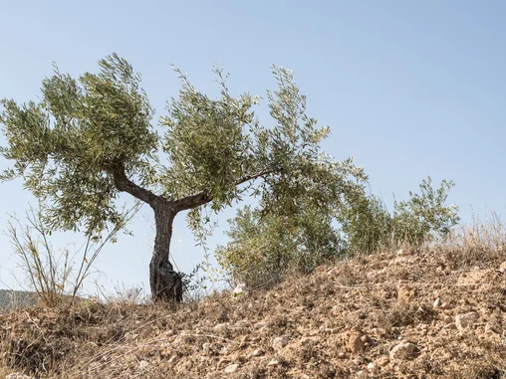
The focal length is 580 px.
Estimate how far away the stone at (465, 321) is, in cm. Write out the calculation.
Edge pixels: (455, 323), (479, 316)
Physical size ~ 32.7 cm
Apparent size = sqrt((479 - 455)**2 + (323 - 316)**2) = 25 px
Distance = focal length * physical size / apparent size = 580 * 32.7 / 25 = 758.6 cm
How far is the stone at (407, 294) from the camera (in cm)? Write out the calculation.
Edge pixels: (397, 293), (417, 293)
Physical size ~ 30.4 cm
Apparent size = 417 - 397 = 20 px
Distance = focal length * physical size / apparent size = 580 * 30.4 / 20 = 881.6 cm
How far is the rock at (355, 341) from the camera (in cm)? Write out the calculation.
Edge pixels: (342, 338), (365, 338)
Physical size ~ 30.1 cm
Apparent size = 365 - 342 = 23 px
Distance = focal length * physical size / apparent size = 580 * 30.1 / 23 = 759.0 cm
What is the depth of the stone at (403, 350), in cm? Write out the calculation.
Edge pixels: (389, 352), (417, 349)
Physical size ~ 34.6 cm
Apparent size = sqrt((417 - 389)**2 + (352 - 349)**2) = 28 px
Distance = focal length * physical size / apparent size = 580 * 34.6 / 28 = 716.7 cm
